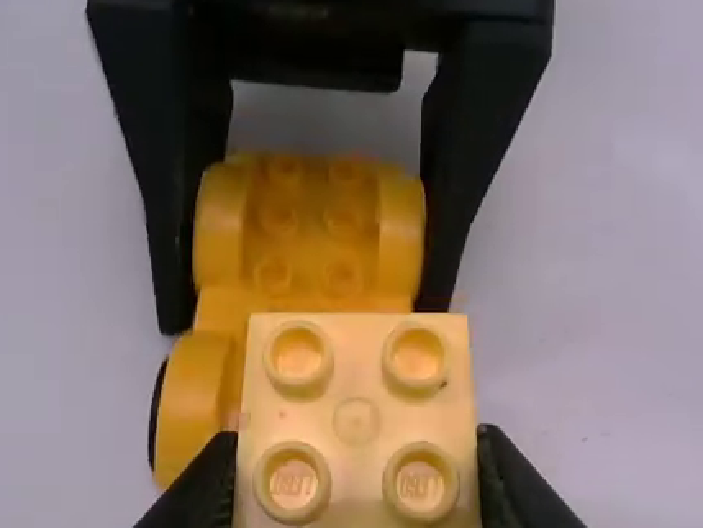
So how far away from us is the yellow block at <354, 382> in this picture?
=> 90 mm.
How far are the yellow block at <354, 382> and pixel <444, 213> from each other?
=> 68 mm.
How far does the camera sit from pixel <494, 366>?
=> 174 mm.
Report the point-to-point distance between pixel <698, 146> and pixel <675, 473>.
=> 119 mm.
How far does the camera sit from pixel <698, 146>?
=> 225 mm.
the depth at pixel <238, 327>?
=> 142 mm.
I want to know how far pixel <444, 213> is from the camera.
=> 148 mm.
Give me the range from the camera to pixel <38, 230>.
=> 181 mm.
